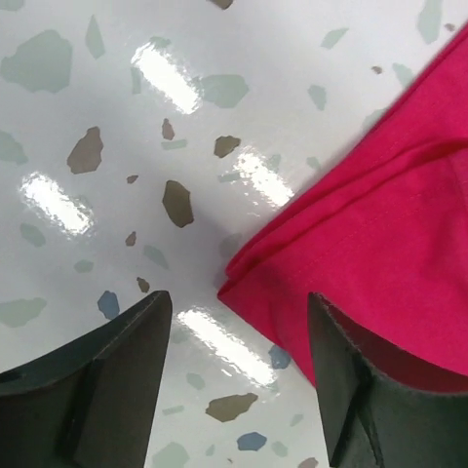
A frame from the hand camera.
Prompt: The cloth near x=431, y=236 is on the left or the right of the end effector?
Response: Right.

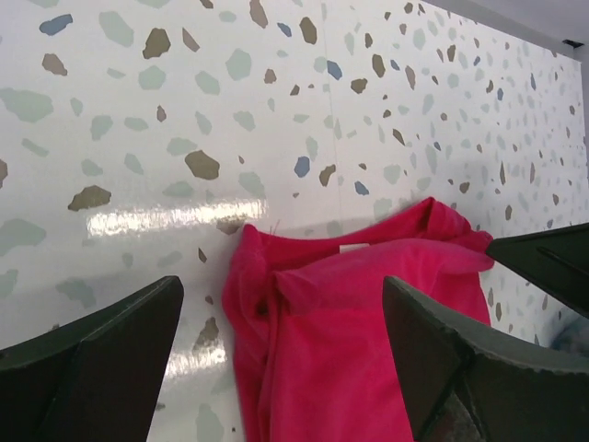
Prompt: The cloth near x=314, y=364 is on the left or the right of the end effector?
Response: Right.

